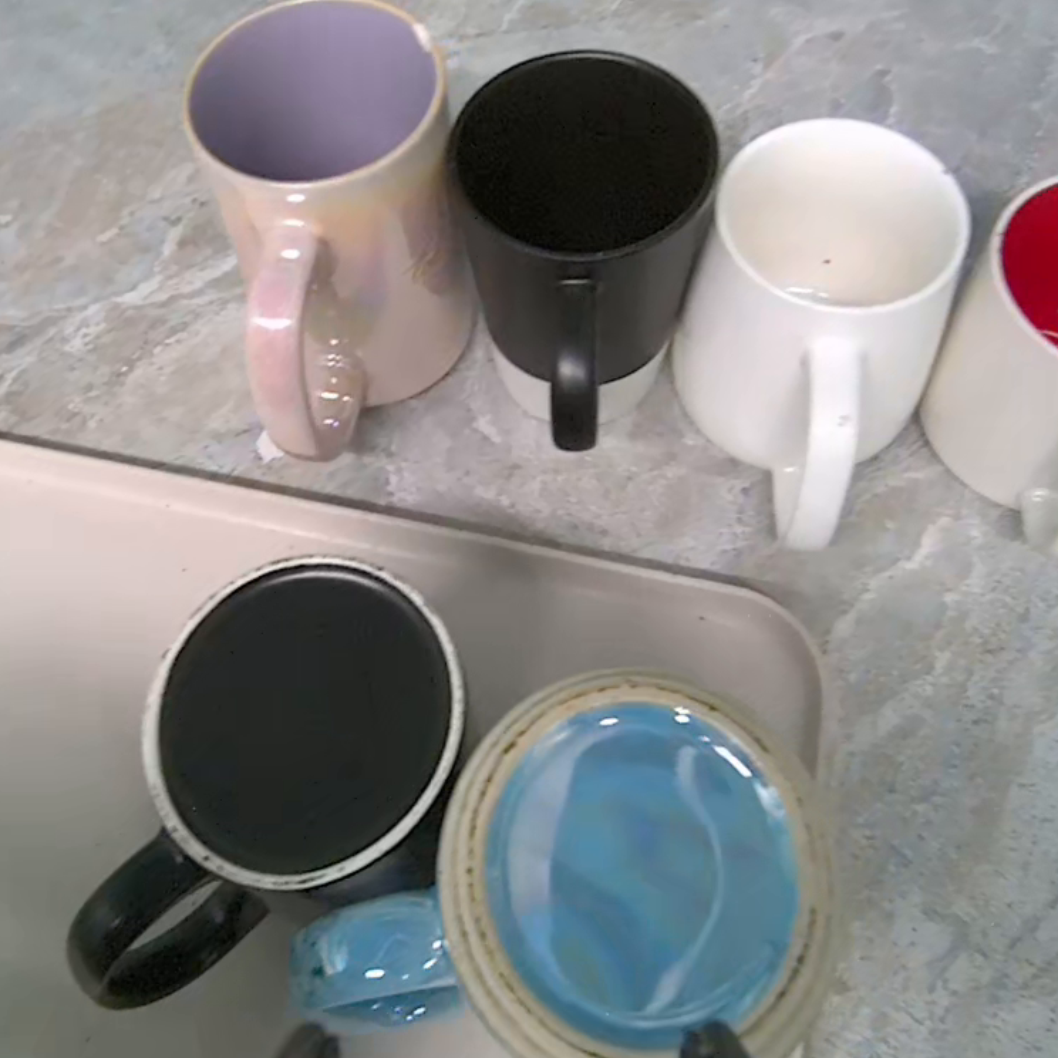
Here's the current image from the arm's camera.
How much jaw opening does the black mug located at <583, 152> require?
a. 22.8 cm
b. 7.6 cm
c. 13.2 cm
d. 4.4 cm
b
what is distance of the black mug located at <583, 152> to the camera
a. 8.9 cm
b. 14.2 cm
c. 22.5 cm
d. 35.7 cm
d
